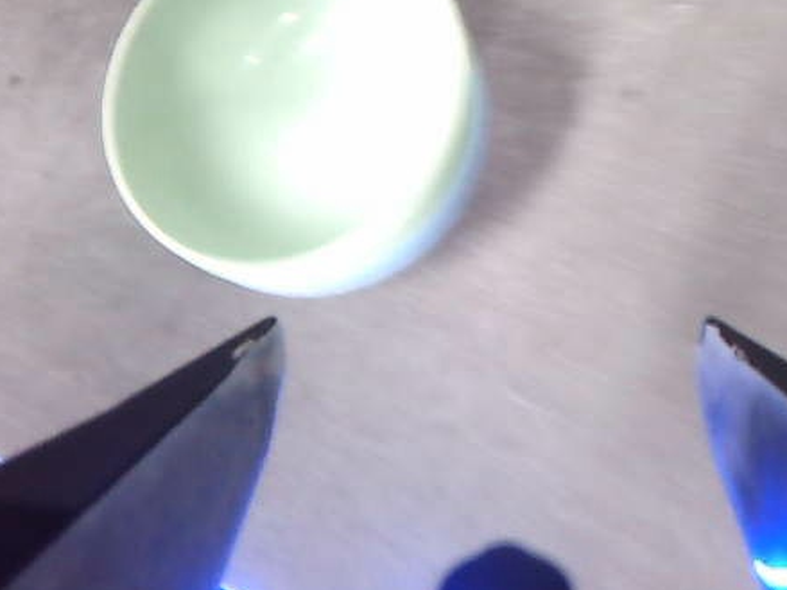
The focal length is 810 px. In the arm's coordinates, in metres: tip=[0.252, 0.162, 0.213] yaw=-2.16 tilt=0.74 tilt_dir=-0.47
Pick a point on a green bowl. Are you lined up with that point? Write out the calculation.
Green bowl: at (293, 86)
Going straight down, the gripper lands at: (542, 426)
Offset right in the image: about -0.109 m
Offset up in the image: about 0.144 m
Image right, in the arm's axes = (cos(yaw), sin(yaw)) = (cos(-2.16), sin(-2.16)) = (-0.556, -0.831)
Image up, in the arm's axes = (-sin(yaw), cos(yaw)) = (0.831, -0.556)
Move = offset right * image right + offset up * image up = -0.109 * (-0.556, -0.831) + 0.144 * (0.831, -0.556) = (0.180, 0.011) m
New position = tip + move = (0.252, 0.162) + (0.180, 0.011) = (0.432, 0.173) m
Length of the move = sqrt(0.180^2 + 0.011^2) = 0.180 m
Lined up (within 0.02 m)? 0.180 >= 0.02, so no
